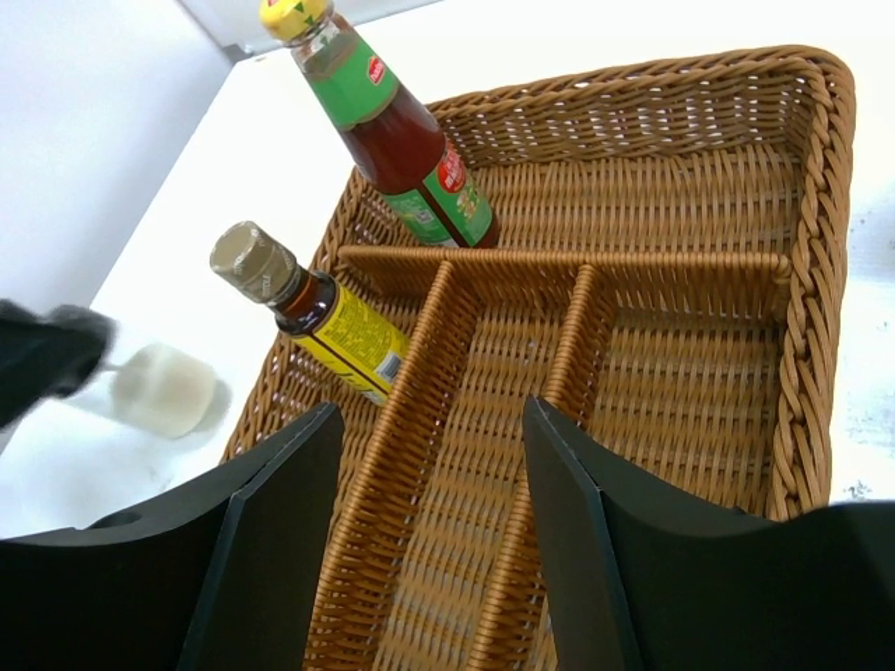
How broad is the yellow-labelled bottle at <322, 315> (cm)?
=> about 3.5 cm
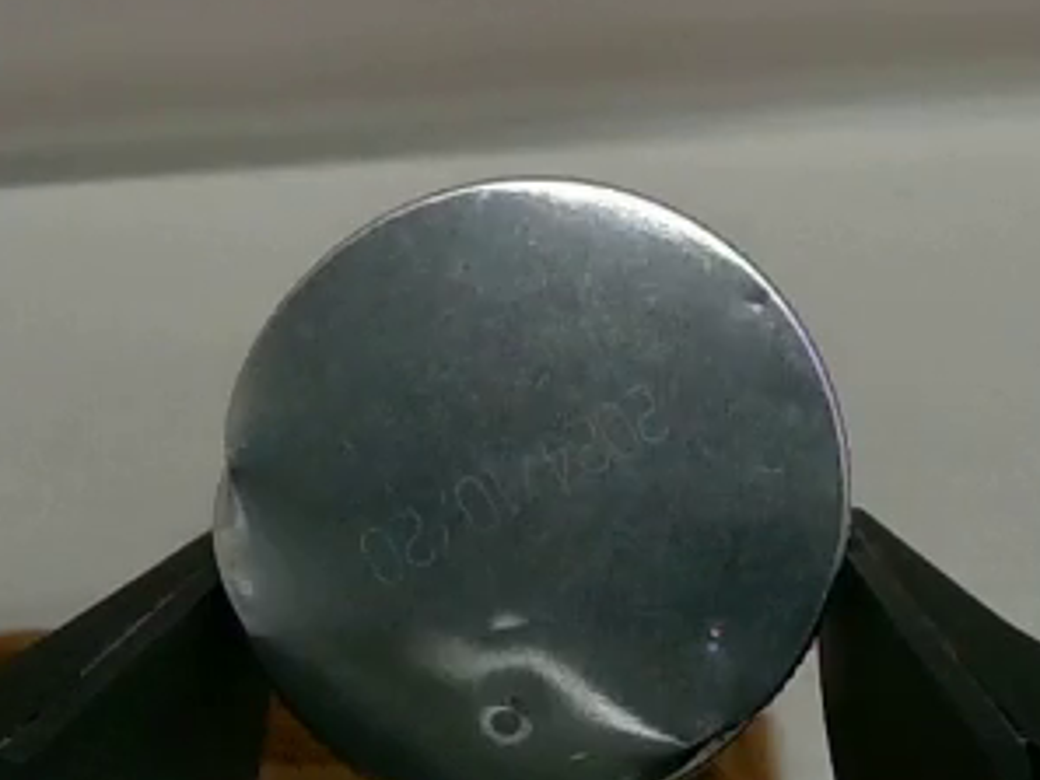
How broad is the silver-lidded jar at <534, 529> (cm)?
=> about 5.4 cm
